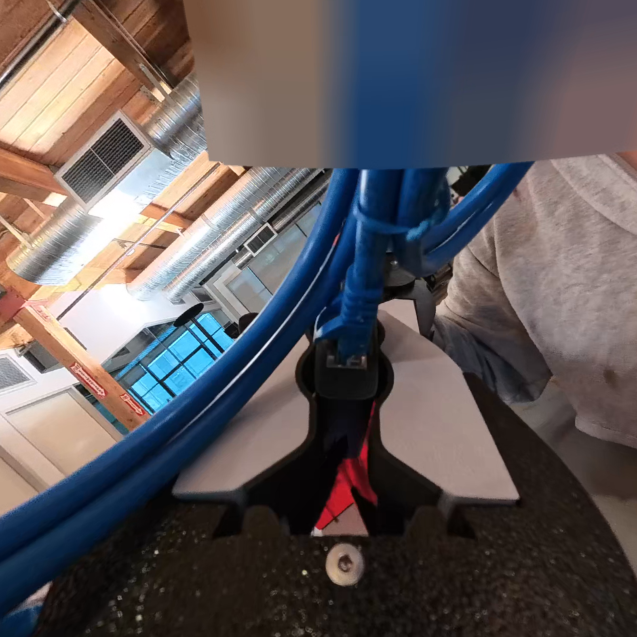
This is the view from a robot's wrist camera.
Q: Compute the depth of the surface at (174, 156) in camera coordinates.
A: ~270.0 centimeters.
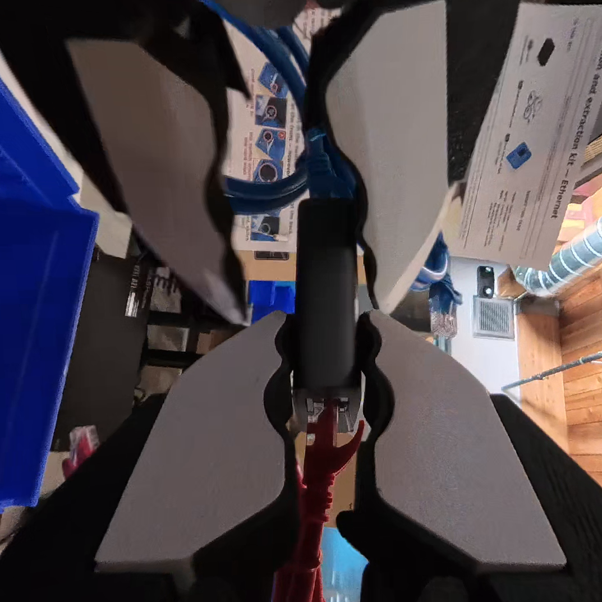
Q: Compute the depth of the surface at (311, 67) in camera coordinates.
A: ~10.8 centimeters.
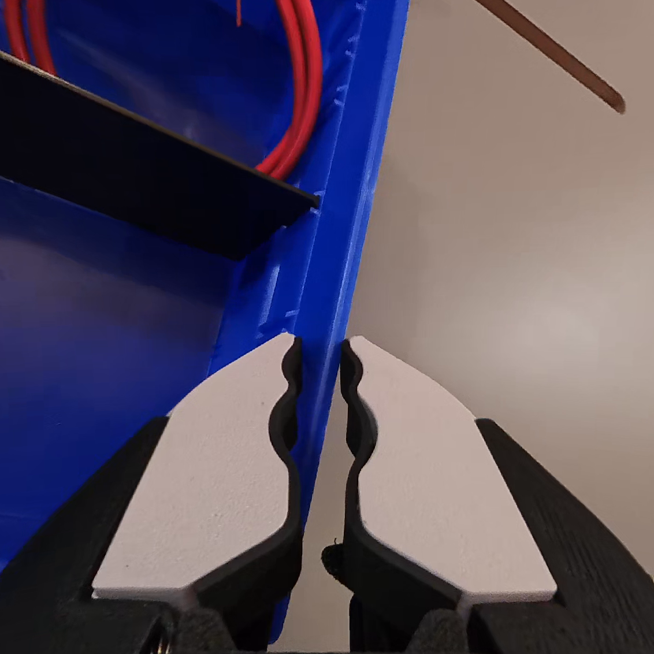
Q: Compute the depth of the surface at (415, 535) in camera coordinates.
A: ~6.9 centimeters.
